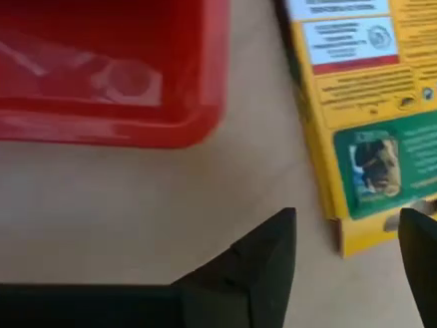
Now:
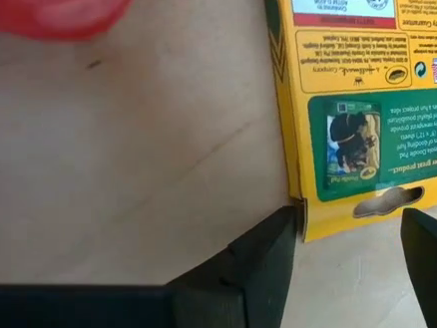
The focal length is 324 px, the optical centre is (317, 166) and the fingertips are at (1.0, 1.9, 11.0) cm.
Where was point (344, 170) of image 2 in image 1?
[370, 191]
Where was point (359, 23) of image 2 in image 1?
[368, 64]
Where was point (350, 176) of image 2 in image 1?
[377, 196]
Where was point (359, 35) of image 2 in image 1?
[369, 73]
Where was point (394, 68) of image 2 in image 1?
[403, 96]
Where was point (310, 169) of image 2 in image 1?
[341, 194]
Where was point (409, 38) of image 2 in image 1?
[413, 68]
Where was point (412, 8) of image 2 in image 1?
[412, 43]
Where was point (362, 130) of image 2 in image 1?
[382, 153]
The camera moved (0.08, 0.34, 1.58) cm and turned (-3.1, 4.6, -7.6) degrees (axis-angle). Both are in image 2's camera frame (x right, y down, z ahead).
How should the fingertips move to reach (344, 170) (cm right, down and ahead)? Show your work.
Match in image 1: (370, 191)
Lens distortion: small
Without the rotation = (370, 191) rotated by (3.1, -4.6, 7.6) degrees = (341, 178)
Disparity in y = 178 - 170 = 8 px, too small to triangulate
Depth ≈ 10.5 cm
Right of the camera = (x - centre x) × depth / focal length = (344 - 317) × 10.5 / 324 = 0.9 cm
Down from the camera = (y - centre y) × depth / focal length = (170 - 166) × 10.5 / 324 = 0.1 cm
From the fingertips = (right, down, depth) - fingertips = (0.9, 0.1, 10.5) - (1.0, 1.9, 11.0) = (-0.1, -1.8, -0.5) cm
Would the fingertips close on that exact spot? no
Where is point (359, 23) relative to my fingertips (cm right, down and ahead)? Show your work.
Match in image 1: (368, 64)
Lens distortion: small
Without the rotation = (368, 64) rotated by (3.1, -4.6, 7.6) degrees = (357, 52)
Disparity in y = 52 - 23 = 29 px
Pixels from centre = 52 - 166 = -114 px
Depth = (focal length × move down - pixels from centre × move ahead) / disparity = (324 × 0.34 - (-114) × 1.58) / 29 = (110.16 - (-180.12)) / 29 = 290.28 / 29 = 10.0 cm
Right of the camera = (x - centre x) × depth / focal length = (359 - 317) × 10.0 / 324 = 1.3 cm
Down from the camera = (y - centre y) × depth / focal length = (23 - 166) × 10.0 / 324 = -4.4 cm
From the fingertips = (right, down, depth) - fingertips = (1.3, -4.4, 10.0) - (1.0, 1.9, 11.0) = (0.3, -6.3, -1.0) cm
Would the fingertips close on that exact spot? no
